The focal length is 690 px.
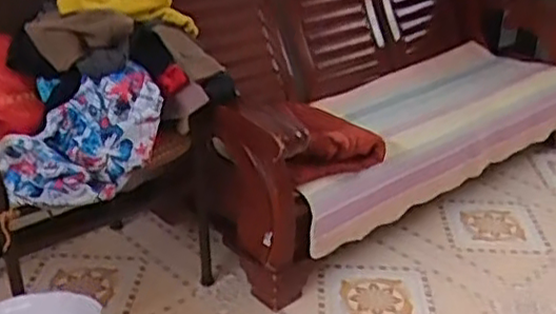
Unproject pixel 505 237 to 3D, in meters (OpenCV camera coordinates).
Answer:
(0.768, 0.271, 2.340)

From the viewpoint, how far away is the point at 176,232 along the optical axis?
2.079 m

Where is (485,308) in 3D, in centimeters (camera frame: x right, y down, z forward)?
(59.5, 43.2, 198.8)

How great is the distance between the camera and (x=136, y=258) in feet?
6.547

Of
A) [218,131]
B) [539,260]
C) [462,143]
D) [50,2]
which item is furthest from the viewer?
[462,143]

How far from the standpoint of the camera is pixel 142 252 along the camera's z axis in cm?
201.8

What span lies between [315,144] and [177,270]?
550mm

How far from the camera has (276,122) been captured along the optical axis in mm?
1542

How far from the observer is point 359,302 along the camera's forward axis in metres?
1.929

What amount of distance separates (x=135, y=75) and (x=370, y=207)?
833 millimetres

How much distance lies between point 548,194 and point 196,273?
155.9 centimetres

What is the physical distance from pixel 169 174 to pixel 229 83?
37.6 cm

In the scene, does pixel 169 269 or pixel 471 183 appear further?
pixel 471 183

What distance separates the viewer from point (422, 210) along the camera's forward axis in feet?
7.773

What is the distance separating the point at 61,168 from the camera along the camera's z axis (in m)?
1.415

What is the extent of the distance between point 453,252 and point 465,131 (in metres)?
0.581

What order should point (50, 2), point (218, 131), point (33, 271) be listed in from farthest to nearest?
point (33, 271), point (218, 131), point (50, 2)

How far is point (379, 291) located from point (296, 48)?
809 mm

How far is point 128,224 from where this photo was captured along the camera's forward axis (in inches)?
82.47

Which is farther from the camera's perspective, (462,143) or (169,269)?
(462,143)

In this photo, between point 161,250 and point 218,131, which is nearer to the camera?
point 218,131

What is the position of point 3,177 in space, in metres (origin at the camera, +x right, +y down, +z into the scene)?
(-0.559, 0.042, 1.411)

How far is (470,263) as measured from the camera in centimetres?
218.5
